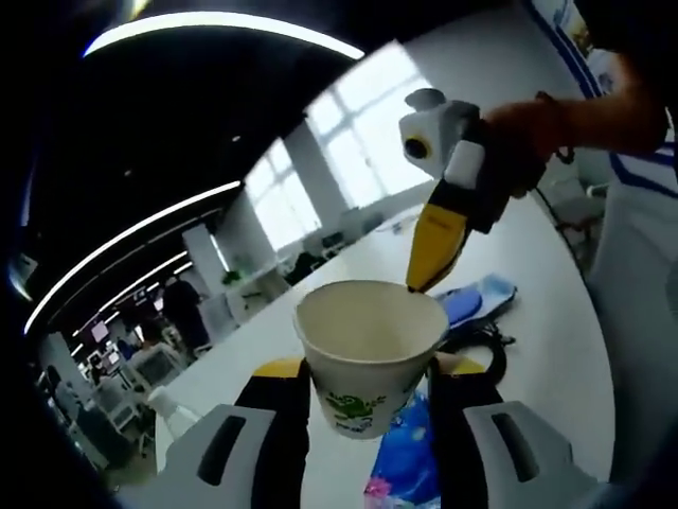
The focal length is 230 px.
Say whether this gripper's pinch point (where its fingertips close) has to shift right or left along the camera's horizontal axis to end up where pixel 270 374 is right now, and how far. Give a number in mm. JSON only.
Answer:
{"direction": "left", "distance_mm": 38}

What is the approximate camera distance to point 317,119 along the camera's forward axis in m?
2.692

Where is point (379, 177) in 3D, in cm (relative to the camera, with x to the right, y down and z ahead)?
(22.9, -105.2, 269.1)

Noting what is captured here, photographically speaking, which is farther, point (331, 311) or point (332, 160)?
point (332, 160)

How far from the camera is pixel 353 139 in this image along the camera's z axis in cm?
260.5

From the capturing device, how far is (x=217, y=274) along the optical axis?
4.748m

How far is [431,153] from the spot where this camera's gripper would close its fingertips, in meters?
0.169

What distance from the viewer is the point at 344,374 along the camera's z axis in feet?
0.246

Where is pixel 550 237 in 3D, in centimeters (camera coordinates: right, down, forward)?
(45.1, -5.9, 39.6)

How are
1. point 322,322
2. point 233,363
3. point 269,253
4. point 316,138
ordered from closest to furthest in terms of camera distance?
point 322,322 → point 233,363 → point 316,138 → point 269,253

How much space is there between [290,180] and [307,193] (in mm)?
429

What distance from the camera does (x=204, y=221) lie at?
487.0cm

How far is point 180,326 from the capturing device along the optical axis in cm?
177.7

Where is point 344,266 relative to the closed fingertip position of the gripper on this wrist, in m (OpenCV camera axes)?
(-0.078, -0.026, 0.964)

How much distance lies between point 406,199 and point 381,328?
2.675 metres

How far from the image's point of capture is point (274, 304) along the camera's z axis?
102.0 centimetres

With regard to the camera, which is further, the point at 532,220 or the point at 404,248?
the point at 404,248

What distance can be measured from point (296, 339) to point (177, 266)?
5.684m

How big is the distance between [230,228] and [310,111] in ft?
13.288

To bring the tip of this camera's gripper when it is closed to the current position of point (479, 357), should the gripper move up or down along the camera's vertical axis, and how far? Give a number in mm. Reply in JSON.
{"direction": "down", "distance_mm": 76}

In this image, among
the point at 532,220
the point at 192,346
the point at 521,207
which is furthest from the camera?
the point at 192,346

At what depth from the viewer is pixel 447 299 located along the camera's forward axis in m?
0.397

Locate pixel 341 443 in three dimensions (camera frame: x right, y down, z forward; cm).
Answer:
(-2.5, 22.5, 21.1)

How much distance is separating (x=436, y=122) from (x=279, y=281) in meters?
3.390

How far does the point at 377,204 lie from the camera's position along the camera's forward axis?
2847 millimetres

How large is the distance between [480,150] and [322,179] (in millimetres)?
3314
